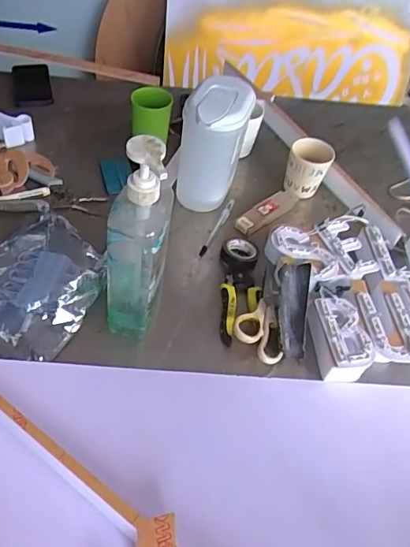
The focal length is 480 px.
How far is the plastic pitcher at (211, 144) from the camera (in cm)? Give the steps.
Edges: (229, 76), (189, 210)
Real span across the view ≈ 22.9 cm
Span in the image = sqrt((229 - 189)^2 + (210 - 76)^2) = 140 px
Depth = focal length * real span / span in the image = 480 * 22.9 / 140 = 78.5 cm
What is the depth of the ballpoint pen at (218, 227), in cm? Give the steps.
Edges: (233, 199), (200, 258)
Real span across the view ≈ 11.4 cm
Span in the image = sqrt((233 - 200)^2 + (258 - 199)^2) = 68 px
Depth = focal length * real span / span in the image = 480 * 11.4 / 68 = 80.5 cm
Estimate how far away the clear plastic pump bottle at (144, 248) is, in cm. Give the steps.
Edges: (152, 136), (124, 335)
Real span across the view ≈ 23.8 cm
Span in the image = sqrt((152 - 124)^2 + (335 - 136)^2) = 201 px
Depth = focal length * real span / span in the image = 480 * 23.8 / 201 = 56.8 cm
